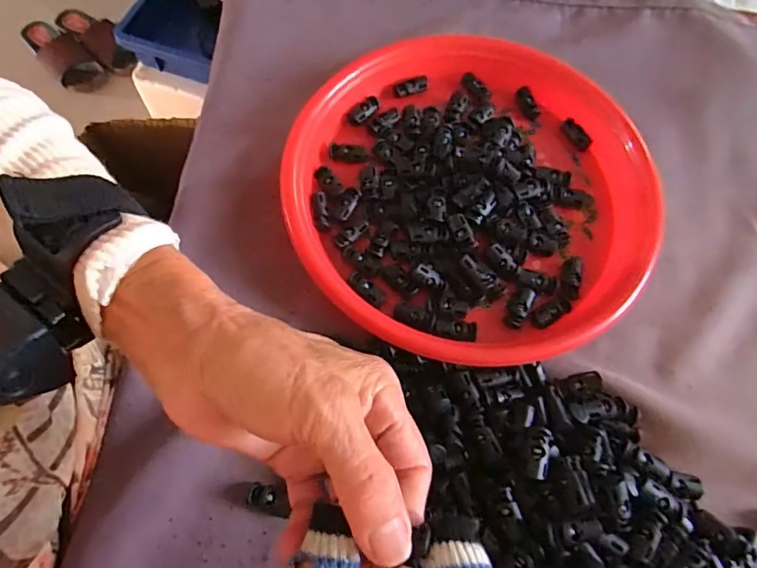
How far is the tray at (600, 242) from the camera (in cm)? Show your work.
Edge pixels: (280, 201), (664, 201)
Physical size ≈ 27.3 cm
Size in pixels = 664 − 280 = 384 px
Focal length ≈ 510 px
Distance from the camera = focal length × physical size ÷ size in pixels = 510 × 27.3 ÷ 384 = 36.3 cm
